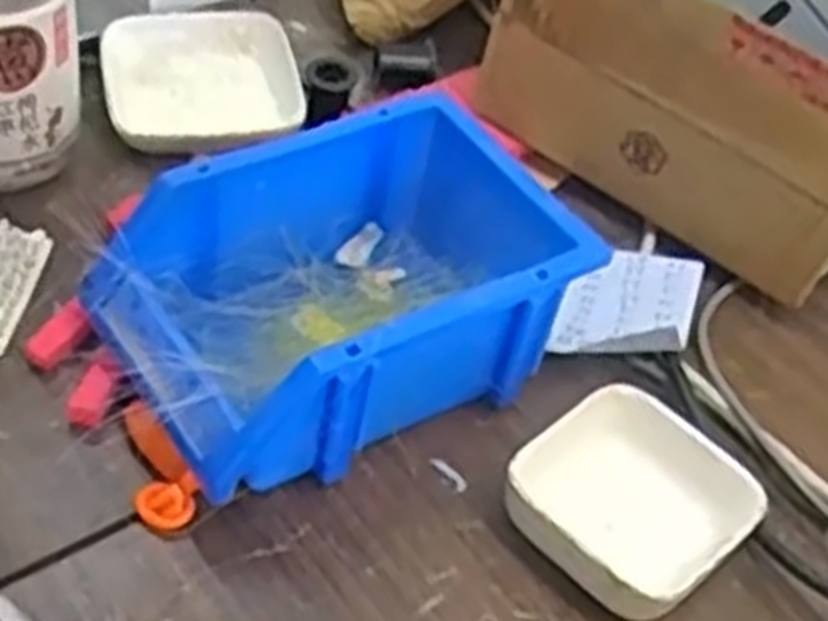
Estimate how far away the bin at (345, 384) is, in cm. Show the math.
Edge pixels: (140, 388), (557, 199)
Actual size ≈ 19.2 cm
Size in pixels = sqrt((557 - 140)^2 + (388 - 199)^2) = 458 px
Focal length ≈ 1280 px
Depth = focal length * actual size / size in pixels = 1280 * 19.2 / 458 = 53.7 cm
